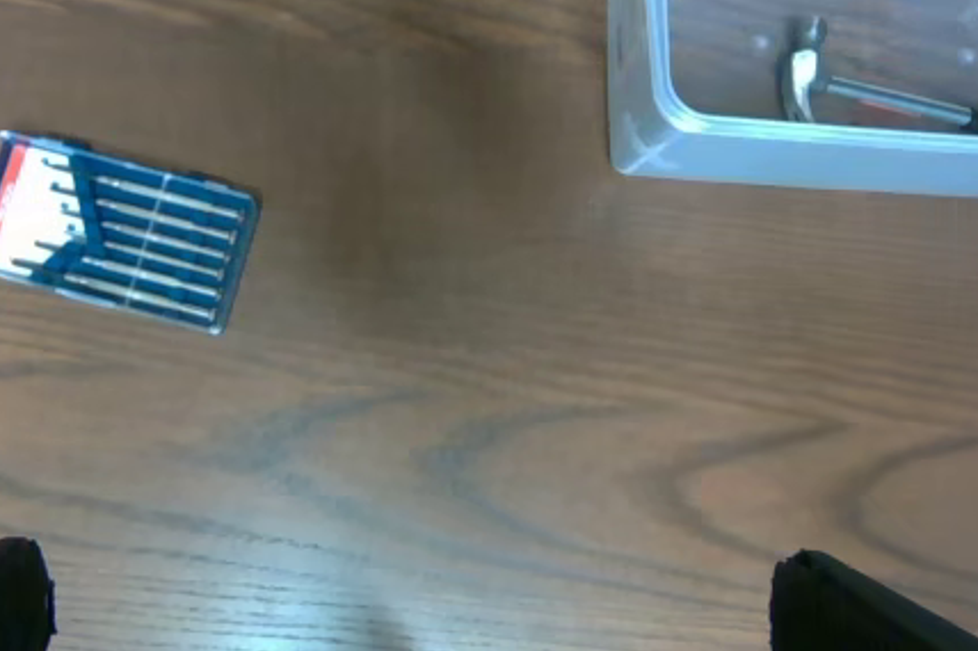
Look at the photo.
How deep is the hammer at pixel (807, 81) relative to the fingertips, in the gripper's pointing direction?
=> 33.9 centimeters.
Relative to the gripper, how far over to the left or right is the hammer at pixel (807, 81)?
=> Right 20.9 centimeters.
